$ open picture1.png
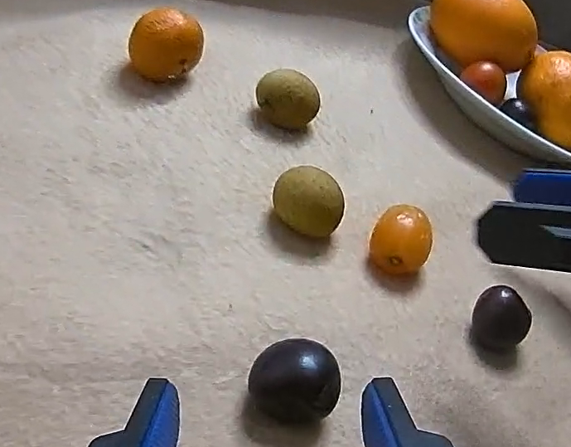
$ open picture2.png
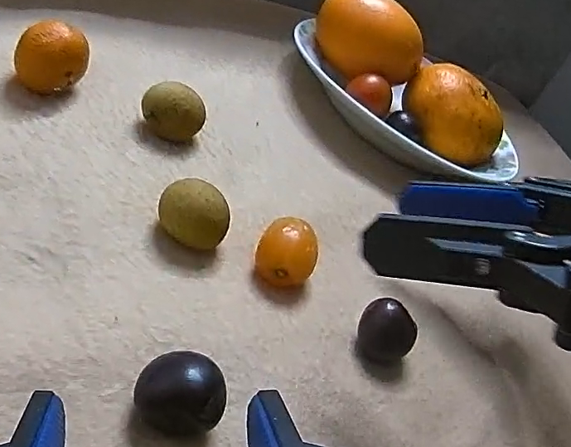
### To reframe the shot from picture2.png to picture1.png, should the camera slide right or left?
left

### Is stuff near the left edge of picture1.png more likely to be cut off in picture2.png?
yes

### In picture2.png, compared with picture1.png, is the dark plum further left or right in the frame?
left

